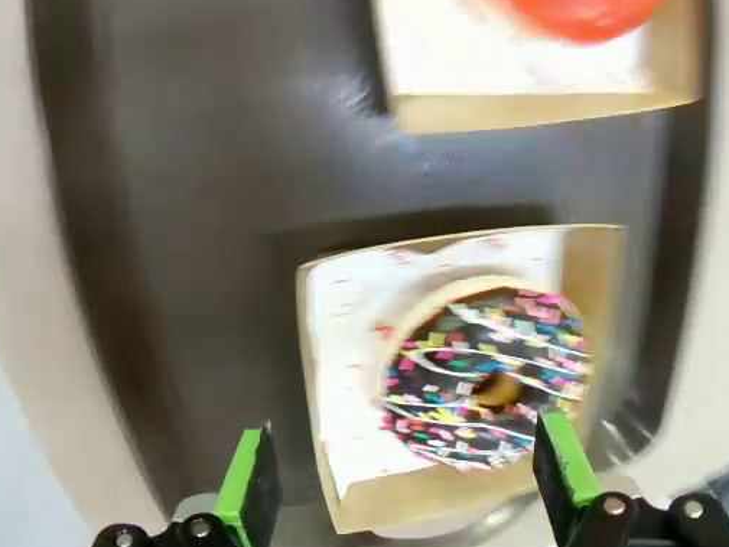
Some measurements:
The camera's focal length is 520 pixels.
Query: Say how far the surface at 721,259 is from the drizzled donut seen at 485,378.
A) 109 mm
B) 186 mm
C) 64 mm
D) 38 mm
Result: B) 186 mm
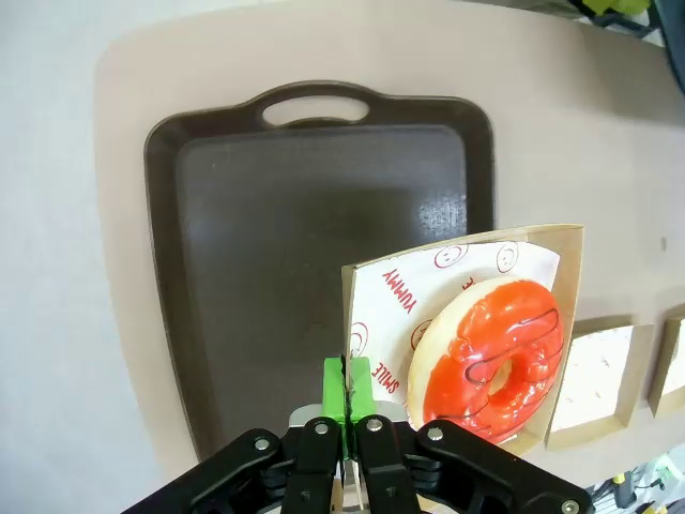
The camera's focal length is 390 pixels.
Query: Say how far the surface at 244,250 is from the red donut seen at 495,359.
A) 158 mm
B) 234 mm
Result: B) 234 mm
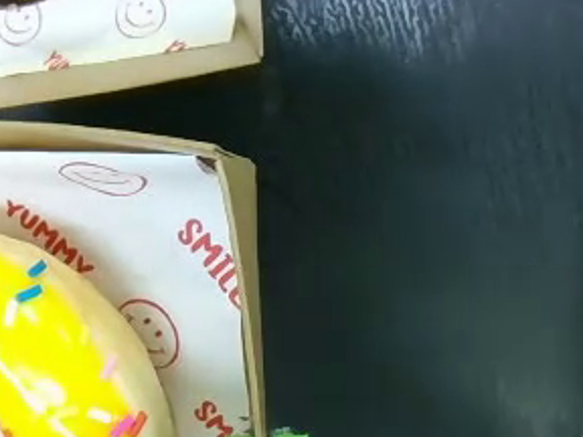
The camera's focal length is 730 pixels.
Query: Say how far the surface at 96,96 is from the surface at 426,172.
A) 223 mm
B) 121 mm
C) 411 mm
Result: B) 121 mm
